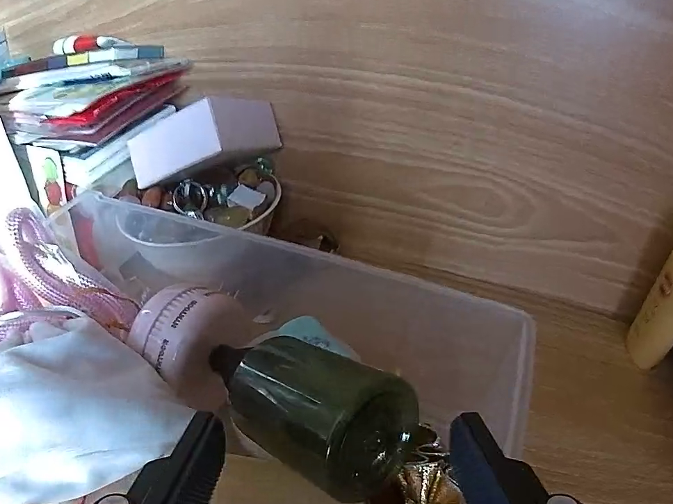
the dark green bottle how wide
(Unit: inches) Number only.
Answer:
1.5
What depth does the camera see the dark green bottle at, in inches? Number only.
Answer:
4.4
